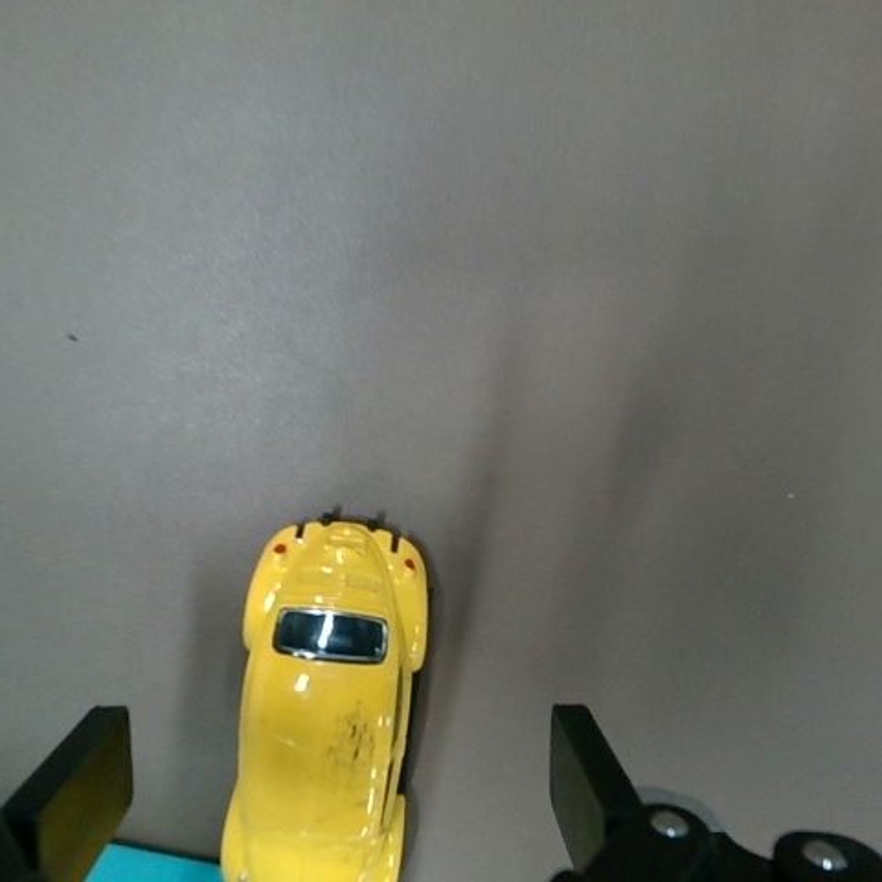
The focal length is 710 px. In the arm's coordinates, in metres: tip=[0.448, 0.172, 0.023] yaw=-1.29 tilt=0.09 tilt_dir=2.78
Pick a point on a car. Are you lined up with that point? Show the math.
Car: at (327, 717)
Spot straight below the gripper: (343, 718)
Error right in the image ≈ -0.003 m
Error up in the image ≈ 0.002 m
Image right, in the arm's axes = (cos(yaw), sin(yaw)) = (cos(-1.29), sin(-1.29)) = (0.277, -0.961)
Image up, in the arm's axes = (-sin(yaw), cos(yaw)) = (0.961, 0.277)
Move = error right × image right + error up × image up = -0.003 × (0.277, -0.961) + 0.002 × (0.961, 0.277) = (0.001, 0.003) m
New position = tip + move = (0.448, 0.172) + (0.001, 0.003) = (0.449, 0.175) m
Distance to move = √(0.001² + 0.003²) = 0.003 m
Lined up (within 0.02 m)? 0.003 < 0.02, so yes
